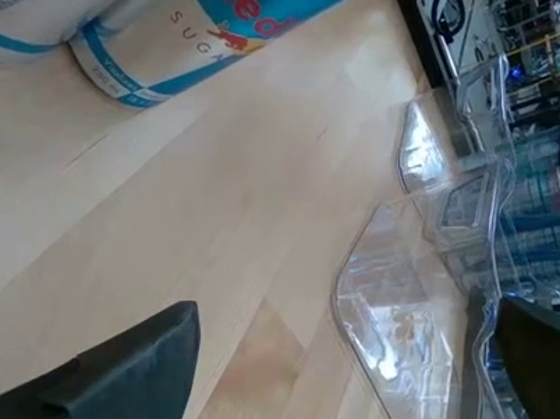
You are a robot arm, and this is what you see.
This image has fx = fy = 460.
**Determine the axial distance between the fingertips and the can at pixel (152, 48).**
Around 0.083 m

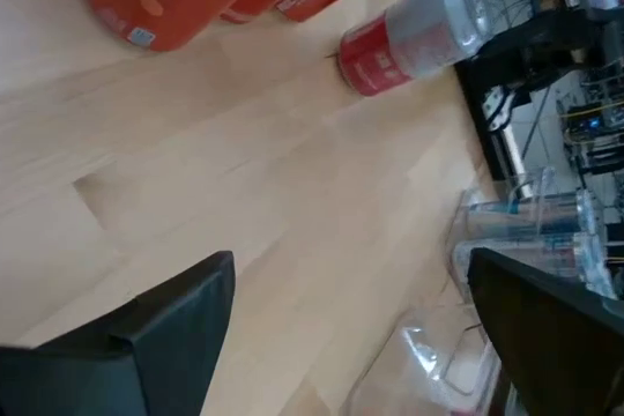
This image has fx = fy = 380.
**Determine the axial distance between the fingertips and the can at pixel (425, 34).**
Around 0.226 m

